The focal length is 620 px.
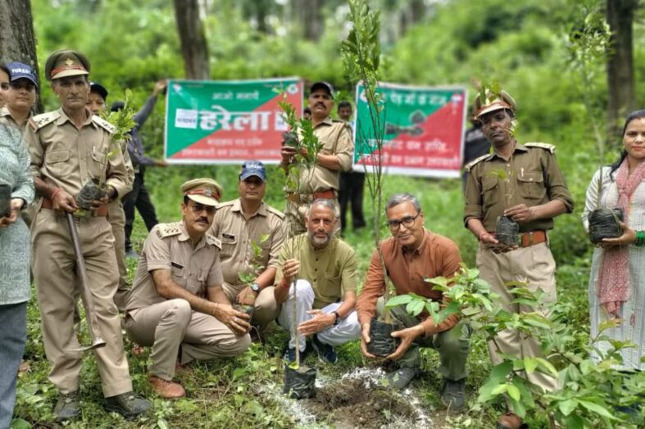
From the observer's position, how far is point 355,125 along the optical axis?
6242 mm

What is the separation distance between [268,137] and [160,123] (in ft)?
6.56

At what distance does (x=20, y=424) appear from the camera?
3469 mm

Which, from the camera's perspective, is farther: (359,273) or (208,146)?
(208,146)

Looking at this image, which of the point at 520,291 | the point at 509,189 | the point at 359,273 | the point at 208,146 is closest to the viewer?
the point at 520,291

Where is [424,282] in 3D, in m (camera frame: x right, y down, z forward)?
(0.66, 0.44, 4.02)

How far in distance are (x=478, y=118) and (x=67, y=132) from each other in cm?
252

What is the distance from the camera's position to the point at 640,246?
144 inches

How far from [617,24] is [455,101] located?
7.18 feet

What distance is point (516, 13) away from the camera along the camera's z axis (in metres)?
22.3

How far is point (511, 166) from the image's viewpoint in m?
3.96

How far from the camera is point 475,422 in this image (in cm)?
373

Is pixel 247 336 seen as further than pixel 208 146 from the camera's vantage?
No

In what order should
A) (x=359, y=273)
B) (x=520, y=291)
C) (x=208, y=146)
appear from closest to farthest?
1. (x=520, y=291)
2. (x=359, y=273)
3. (x=208, y=146)

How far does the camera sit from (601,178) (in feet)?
12.6

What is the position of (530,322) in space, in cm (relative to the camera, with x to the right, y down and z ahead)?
(106, 55, 313)

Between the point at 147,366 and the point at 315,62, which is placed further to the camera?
the point at 315,62

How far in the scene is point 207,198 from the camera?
4039 mm

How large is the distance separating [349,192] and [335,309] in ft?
13.0

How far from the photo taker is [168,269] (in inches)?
158

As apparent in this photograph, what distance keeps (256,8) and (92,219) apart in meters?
25.5

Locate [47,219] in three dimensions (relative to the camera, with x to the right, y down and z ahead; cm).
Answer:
(-159, 3, 357)

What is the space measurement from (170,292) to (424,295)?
1656 millimetres
